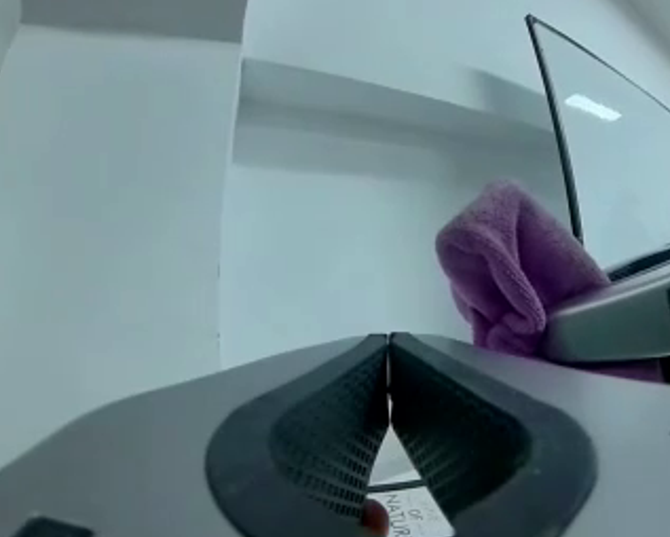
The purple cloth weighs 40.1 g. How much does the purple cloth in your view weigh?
The purple cloth weighs 40.1 g.

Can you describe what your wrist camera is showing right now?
My dark gripper jaws are in the foreground with their tips together, against pale walls. To the right, a purple fabric item is bunched up against a light-coloured bar, with a dark-framed glassy panel behind it. Between the jaws, part of a white printed item and a small reddish-brown object can be seen.

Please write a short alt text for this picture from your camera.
A dark two-jawed gripper points toward a pale wall, with a bunched purple cloth off to the right.

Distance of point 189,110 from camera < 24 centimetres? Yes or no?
no

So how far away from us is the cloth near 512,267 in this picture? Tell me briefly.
Around 11.2 centimetres.

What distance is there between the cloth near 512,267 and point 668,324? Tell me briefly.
Looks like 6.3 centimetres.

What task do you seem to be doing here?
Possibly handling a purple cloth, though it's unclear

